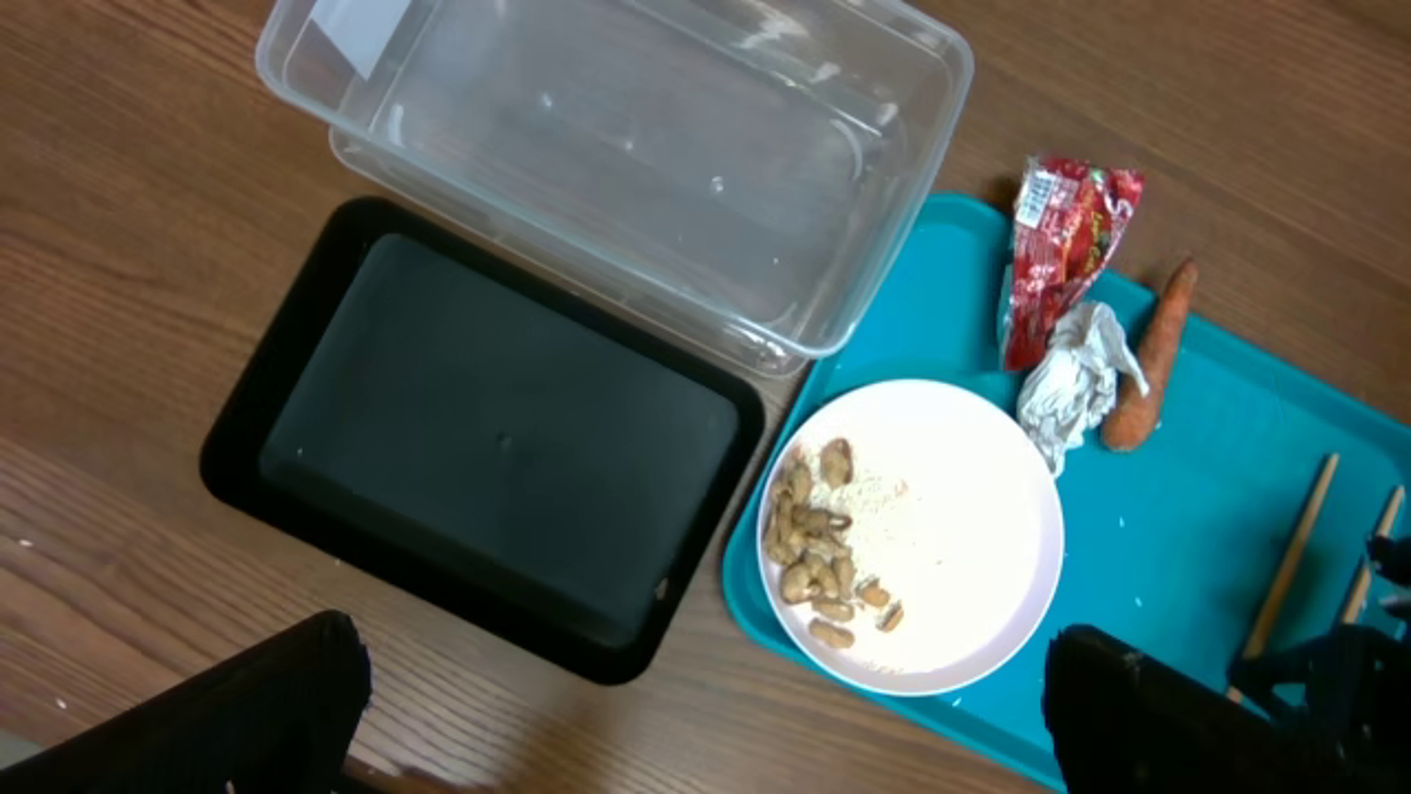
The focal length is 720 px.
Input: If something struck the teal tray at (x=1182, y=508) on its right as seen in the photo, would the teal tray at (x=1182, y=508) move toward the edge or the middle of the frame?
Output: The middle
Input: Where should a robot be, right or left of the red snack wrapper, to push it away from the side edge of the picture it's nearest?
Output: Right
